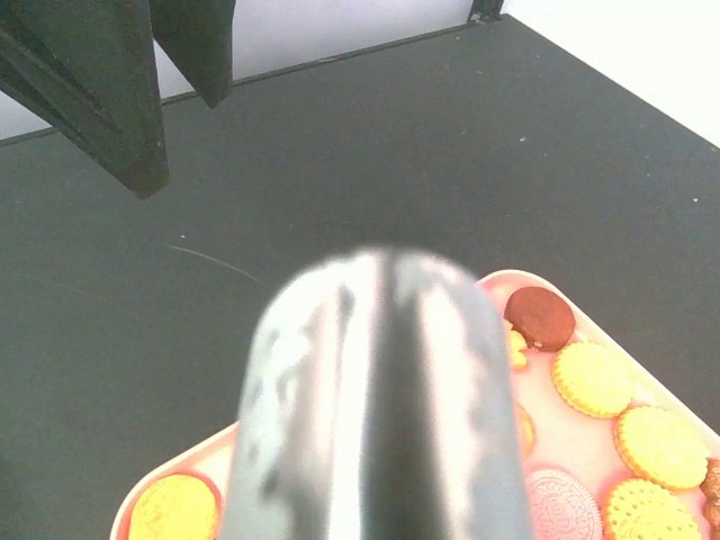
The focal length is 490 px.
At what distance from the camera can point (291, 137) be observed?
42.8 centimetres

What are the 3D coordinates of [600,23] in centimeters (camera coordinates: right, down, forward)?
(27.8, -28.7, 58.3)

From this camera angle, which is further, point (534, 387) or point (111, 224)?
point (111, 224)

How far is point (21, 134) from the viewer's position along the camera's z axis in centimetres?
38.4

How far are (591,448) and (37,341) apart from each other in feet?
1.08

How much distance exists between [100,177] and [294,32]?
10.60 inches

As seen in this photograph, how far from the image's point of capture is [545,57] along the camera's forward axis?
58.8 centimetres

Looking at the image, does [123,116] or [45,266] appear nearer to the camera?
[123,116]

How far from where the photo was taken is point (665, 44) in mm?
538

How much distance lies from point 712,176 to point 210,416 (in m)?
0.50

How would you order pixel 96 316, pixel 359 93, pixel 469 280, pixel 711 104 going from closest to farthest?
1. pixel 96 316
2. pixel 469 280
3. pixel 359 93
4. pixel 711 104

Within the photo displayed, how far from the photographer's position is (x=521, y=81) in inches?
21.43

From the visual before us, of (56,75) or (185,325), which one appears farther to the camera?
(185,325)

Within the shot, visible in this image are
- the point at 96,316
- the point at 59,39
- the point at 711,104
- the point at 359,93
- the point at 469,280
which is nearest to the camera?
the point at 59,39

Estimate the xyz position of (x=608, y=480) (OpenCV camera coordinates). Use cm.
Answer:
(13.6, 11.7, 27.6)

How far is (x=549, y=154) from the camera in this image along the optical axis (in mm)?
466

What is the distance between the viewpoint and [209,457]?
0.25 m

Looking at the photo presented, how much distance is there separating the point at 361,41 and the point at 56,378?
19.48 inches

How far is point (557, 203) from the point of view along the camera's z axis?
1.387ft

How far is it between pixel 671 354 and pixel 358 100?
0.34 metres

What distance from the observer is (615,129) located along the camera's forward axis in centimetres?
51.0

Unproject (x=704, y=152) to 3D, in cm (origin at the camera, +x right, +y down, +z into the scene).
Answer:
(34.3, -11.7, 50.6)

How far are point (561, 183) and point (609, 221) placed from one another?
0.05 m
